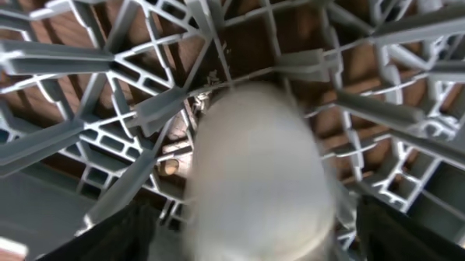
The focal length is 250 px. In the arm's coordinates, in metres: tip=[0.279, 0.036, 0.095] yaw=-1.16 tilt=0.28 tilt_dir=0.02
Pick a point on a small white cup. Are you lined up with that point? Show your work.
Small white cup: pixel (261, 175)
Going straight down, the gripper lands at: (248, 210)
Gap right in the image ~ 0.005 m
Gap up in the image ~ 0.011 m
Image right, in the arm's axes = (cos(yaw), sin(yaw)) = (cos(-1.16), sin(-1.16)) = (0.399, -0.917)
Image up, in the arm's axes = (-sin(yaw), cos(yaw)) = (0.917, 0.399)
Move = gap right * image right + gap up * image up = 0.005 * (0.399, -0.917) + 0.011 * (0.917, 0.399) = (0.012, 0.000) m
New position = tip + move = (0.279, 0.036) + (0.012, 0.000) = (0.291, 0.036) m
Length of the move = sqrt(0.012**2 + 0.000**2) = 0.012 m
Lined up (within 0.02 m)? 0.012 < 0.02, so yes
